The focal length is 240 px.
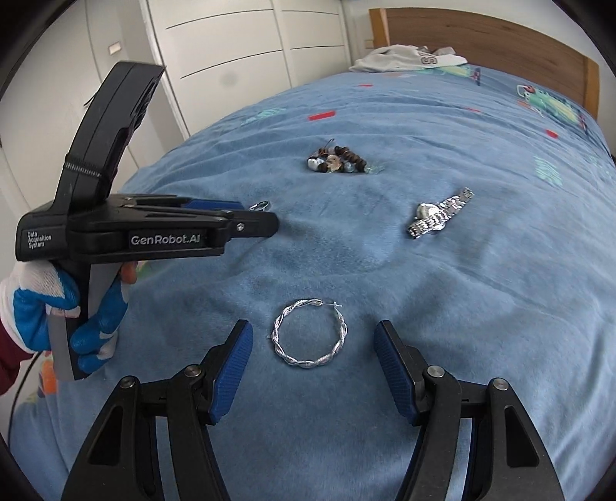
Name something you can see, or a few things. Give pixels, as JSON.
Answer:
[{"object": "twisted silver hoop", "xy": [310, 333]}]

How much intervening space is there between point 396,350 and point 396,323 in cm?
2.5

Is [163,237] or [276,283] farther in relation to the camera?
[276,283]

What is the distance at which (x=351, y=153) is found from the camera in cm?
20.7

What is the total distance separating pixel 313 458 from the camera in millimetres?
76

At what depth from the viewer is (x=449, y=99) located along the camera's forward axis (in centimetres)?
39.0

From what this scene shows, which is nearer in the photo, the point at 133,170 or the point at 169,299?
the point at 169,299

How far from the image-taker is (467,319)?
9.9 centimetres

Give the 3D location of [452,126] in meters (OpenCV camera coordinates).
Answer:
(0.203, -0.200, 0.261)

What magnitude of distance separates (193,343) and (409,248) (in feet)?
0.483

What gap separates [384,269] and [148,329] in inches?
6.77

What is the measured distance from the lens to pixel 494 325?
9.2cm

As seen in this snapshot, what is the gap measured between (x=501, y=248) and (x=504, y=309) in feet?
0.155

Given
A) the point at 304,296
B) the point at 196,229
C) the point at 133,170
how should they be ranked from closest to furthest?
the point at 196,229 → the point at 304,296 → the point at 133,170

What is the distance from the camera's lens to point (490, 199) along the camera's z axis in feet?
0.493

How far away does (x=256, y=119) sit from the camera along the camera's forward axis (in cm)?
43.0

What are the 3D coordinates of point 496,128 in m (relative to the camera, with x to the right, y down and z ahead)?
(0.309, -0.227, 0.262)

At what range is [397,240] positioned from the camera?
145 millimetres
